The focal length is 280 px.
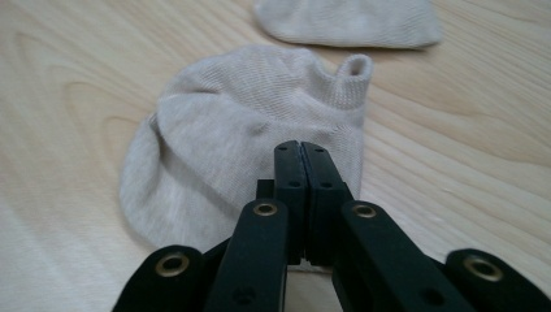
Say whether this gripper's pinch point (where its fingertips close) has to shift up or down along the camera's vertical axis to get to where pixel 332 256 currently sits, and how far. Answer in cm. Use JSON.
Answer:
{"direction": "down", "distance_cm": 2.1}

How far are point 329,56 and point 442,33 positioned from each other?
76mm

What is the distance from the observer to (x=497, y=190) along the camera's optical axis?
12.2cm

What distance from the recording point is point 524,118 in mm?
142

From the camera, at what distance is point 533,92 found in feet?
0.50

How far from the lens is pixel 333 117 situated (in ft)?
0.37

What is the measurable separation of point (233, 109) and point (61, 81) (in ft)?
0.29

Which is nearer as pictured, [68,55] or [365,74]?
[365,74]

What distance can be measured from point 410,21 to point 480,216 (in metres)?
0.10

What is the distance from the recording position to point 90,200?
0.11 m

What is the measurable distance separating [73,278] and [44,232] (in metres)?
0.02

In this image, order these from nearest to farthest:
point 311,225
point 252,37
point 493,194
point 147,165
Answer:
point 311,225, point 147,165, point 493,194, point 252,37

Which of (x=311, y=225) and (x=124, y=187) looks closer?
(x=311, y=225)

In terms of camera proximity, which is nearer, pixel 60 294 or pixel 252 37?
pixel 60 294

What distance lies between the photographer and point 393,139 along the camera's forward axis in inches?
5.13

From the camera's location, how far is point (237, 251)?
2.19 inches

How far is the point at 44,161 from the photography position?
112mm

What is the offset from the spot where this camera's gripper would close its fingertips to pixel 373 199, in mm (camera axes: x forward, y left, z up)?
(1, -31, -11)

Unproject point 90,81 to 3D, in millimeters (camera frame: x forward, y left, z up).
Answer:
(133, 88, 35)

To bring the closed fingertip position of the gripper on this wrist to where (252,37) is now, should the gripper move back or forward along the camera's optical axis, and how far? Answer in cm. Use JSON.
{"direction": "forward", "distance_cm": 4.2}

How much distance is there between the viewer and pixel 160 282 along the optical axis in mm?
53

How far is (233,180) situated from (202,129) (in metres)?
0.02

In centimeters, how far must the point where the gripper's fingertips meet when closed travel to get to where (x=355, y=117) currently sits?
3.2

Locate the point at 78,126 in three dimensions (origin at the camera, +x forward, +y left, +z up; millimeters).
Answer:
(120, 84, 12)

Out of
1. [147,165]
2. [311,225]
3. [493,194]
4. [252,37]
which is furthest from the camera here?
[252,37]

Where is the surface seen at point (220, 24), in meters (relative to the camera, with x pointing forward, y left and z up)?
(0.158, 0.031, 0.074)

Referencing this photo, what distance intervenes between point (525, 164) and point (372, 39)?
0.307 feet
